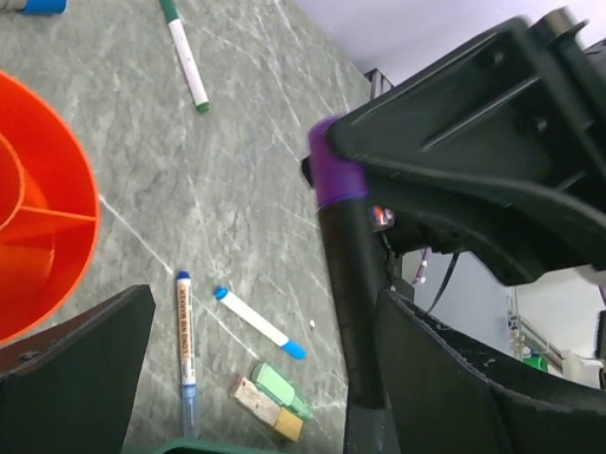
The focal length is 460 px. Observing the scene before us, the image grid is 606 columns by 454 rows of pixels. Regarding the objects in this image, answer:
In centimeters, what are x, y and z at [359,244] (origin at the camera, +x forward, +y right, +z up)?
(16.2, 1.9, -0.6)

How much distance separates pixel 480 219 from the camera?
0.208 metres

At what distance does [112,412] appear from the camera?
0.111 metres

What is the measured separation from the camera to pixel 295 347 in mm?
463

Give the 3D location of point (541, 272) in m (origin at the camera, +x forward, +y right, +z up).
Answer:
(0.215, 0.109, -0.021)

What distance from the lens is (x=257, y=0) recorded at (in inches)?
22.76

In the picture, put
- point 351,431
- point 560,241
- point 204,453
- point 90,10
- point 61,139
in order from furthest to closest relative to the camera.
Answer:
1. point 351,431
2. point 90,10
3. point 204,453
4. point 61,139
5. point 560,241

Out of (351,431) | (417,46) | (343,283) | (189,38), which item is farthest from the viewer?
(417,46)

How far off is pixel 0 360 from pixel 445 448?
0.278ft

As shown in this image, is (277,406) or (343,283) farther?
(277,406)

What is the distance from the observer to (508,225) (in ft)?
0.694

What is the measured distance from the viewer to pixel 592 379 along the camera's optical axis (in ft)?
3.458

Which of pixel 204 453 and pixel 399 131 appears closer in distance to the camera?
pixel 399 131

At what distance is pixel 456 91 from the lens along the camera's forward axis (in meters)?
0.178

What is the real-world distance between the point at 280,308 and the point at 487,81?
33.6 cm

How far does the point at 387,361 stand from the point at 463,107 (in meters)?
0.101

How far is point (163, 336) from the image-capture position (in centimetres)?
36.6

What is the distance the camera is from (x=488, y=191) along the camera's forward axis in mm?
172

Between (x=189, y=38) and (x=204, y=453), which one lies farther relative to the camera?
(x=189, y=38)

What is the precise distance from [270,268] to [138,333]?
0.347 m

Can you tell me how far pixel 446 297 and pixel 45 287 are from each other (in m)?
0.636

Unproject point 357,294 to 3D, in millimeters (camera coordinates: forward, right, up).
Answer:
(158, 19, -23)

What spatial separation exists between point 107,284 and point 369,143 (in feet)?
0.842
